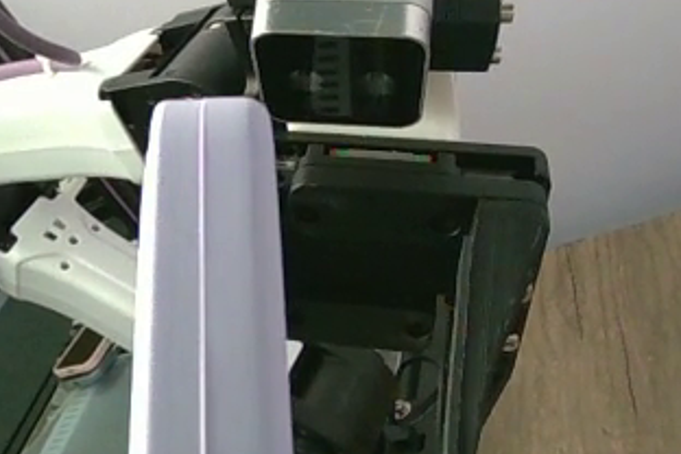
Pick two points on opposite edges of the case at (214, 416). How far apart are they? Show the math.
Real size ≈ 1.2 cm
Opposite edges: (132, 416), (289, 416)
Size in the image = 289 - 132 = 157 px
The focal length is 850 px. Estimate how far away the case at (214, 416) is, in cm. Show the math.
Depth = focal length * real size / size in the image = 850 * 1.2 / 157 = 6.5 cm
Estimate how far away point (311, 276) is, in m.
0.269
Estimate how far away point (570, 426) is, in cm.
55.9
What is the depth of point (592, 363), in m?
0.590
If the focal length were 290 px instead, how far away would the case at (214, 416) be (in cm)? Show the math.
Depth = focal length * real size / size in the image = 290 * 1.2 / 157 = 2.2 cm
